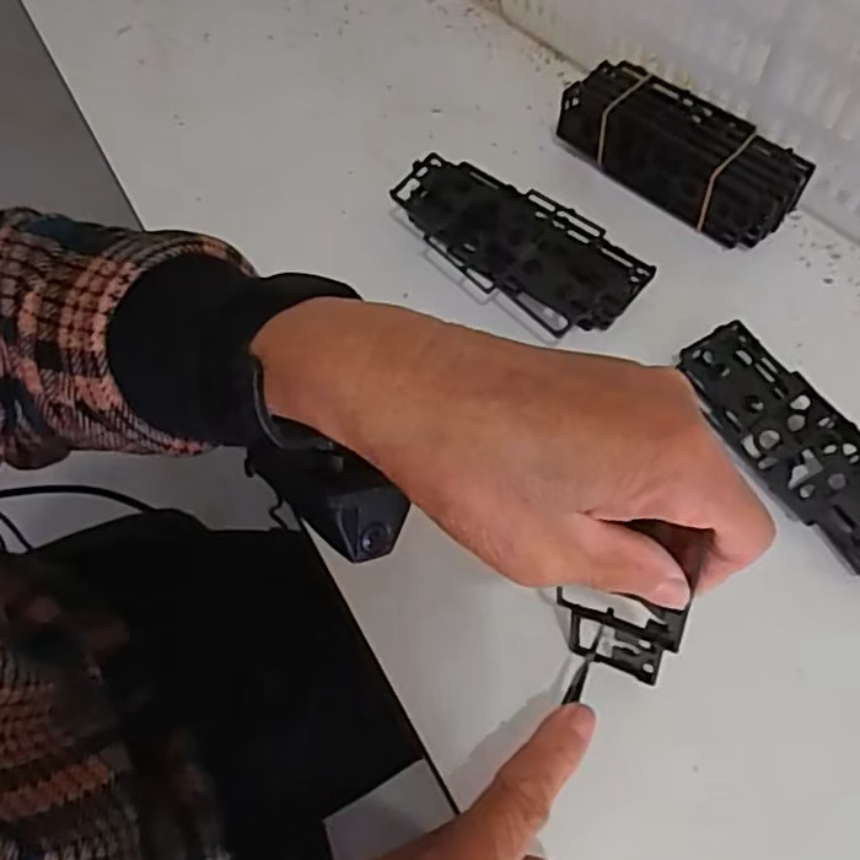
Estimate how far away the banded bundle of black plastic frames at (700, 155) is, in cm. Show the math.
Edge pixels: (570, 85), (788, 215)
Real size ≈ 14.0 cm
Apparent size = √((788 - 570)² + (215 - 85)²) = 254 px
Focal length ≈ 770 px
Distance = focal length × real size / apparent size = 770 × 14.0 / 254 = 42.4 cm
